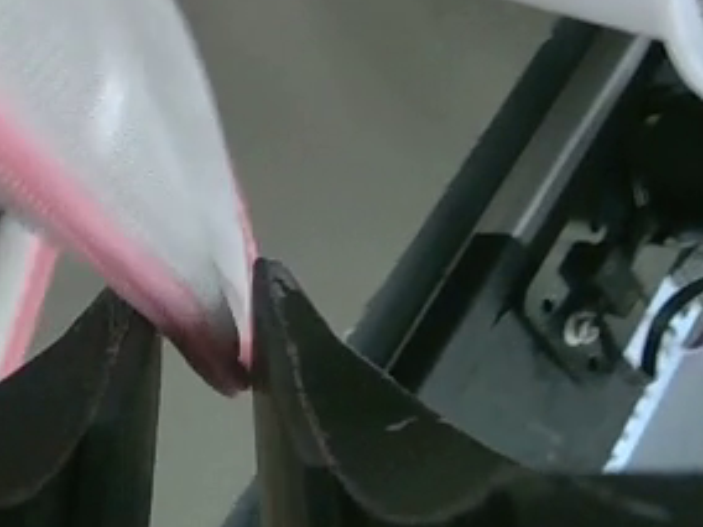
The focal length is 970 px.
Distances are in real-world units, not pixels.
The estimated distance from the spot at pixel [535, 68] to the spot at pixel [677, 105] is 6.2 cm.
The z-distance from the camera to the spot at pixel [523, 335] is 40.4 cm.
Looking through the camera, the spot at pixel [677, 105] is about 41.0 cm away.
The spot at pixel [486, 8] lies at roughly 36.7 cm from the camera.
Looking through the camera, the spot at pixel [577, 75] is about 41.0 cm away.
